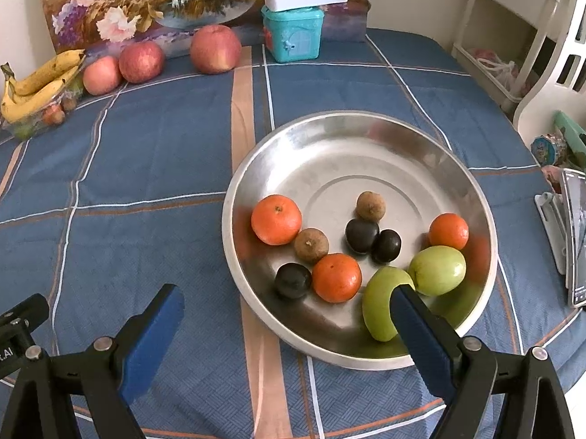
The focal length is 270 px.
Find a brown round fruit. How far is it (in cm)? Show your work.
Location: (312, 242)
Opposite edges: (297, 256), (324, 234)
Span in the image = sqrt((324 - 297)**2 + (256 - 234)**2) = 35 px
Physical span ~ 2.8 cm
Depth = focal length * physical span / span in the image = 270 * 2.8 / 35 = 21.6 cm
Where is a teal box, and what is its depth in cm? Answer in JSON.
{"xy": [292, 33], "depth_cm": 34.3}
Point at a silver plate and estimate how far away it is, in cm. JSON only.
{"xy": [319, 160], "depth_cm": 27.7}
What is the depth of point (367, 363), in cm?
15.3
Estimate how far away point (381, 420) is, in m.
0.153
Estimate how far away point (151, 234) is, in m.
0.239
